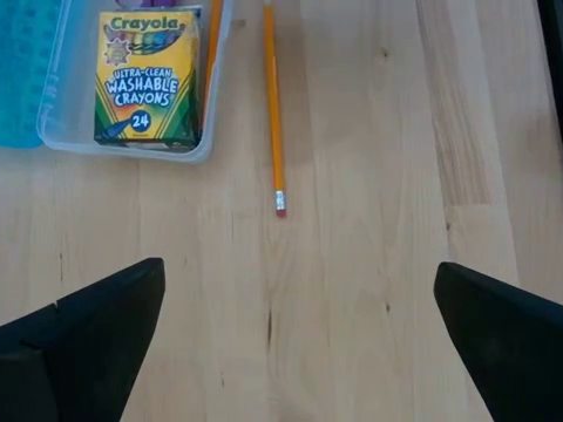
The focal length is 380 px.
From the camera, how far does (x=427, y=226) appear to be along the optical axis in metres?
0.286

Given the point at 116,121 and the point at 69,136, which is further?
the point at 69,136

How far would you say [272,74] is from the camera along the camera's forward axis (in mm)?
306

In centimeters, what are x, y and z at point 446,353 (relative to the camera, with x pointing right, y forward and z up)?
(11.6, 27.1, -10.1)

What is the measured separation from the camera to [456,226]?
28.5cm

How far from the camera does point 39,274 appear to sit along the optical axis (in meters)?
0.292

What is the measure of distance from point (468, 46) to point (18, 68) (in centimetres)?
37.3

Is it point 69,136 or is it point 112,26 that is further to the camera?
point 69,136

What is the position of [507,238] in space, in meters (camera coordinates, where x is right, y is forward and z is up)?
(0.165, 0.283, -0.020)

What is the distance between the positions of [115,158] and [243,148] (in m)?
0.106

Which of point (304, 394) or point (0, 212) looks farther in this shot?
point (0, 212)

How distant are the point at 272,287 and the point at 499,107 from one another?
223 millimetres

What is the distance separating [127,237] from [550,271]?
316 millimetres

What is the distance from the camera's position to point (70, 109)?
30.3 centimetres

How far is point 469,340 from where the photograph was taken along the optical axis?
0.092 m

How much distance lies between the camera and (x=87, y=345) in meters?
0.068

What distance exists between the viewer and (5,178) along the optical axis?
306 millimetres
